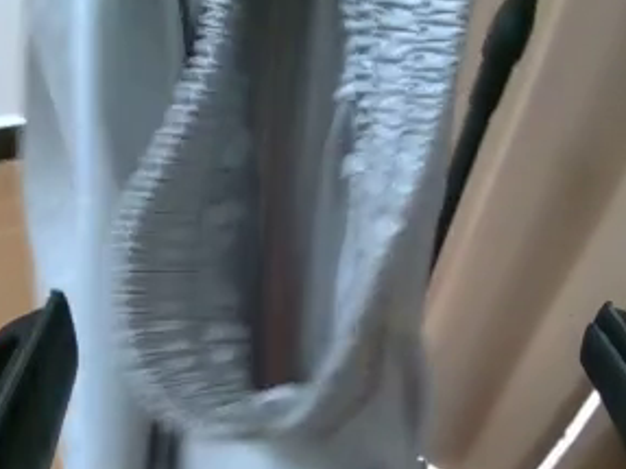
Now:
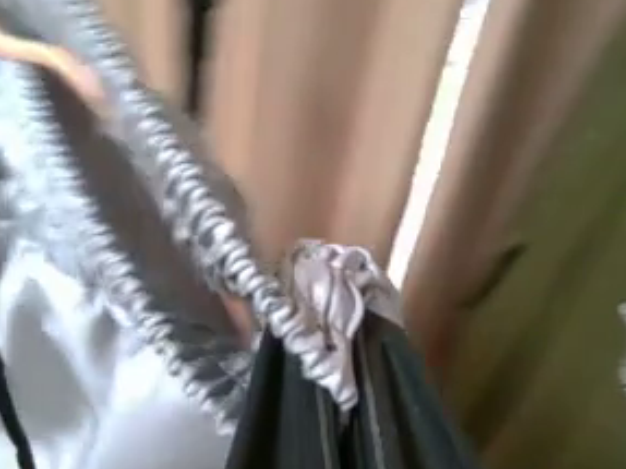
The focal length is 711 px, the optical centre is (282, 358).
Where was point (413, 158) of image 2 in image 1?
out of view
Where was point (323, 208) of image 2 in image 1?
[565, 275]
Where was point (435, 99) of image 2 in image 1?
out of view
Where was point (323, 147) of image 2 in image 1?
[582, 215]
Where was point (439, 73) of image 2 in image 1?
out of view
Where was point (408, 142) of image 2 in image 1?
out of view
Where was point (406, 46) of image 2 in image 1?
out of view
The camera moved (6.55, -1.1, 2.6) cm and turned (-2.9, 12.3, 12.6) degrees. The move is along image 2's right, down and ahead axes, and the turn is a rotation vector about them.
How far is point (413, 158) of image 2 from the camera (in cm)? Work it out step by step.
In image 1: out of view, so can't triangulate
Depth by eye ≈ 69.1 cm
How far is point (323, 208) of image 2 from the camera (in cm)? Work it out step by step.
In image 1: (565, 275)
Lens distortion: small
Without the rotation = (565, 275) rotated by (2.9, -12.3, -12.6) degrees = (376, 203)
Shift in x = 376 - 323 = 53 px
Pixels from centre = 376 - 282 = 94 px
Depth = (focal length * move right - pixels from centre * move ahead) / shift = (711 * 6.55 - 94 * 2.6) / 53 = (4657.05 - 244.4) / 53 = 4412.65 / 53 = 83.3 cm
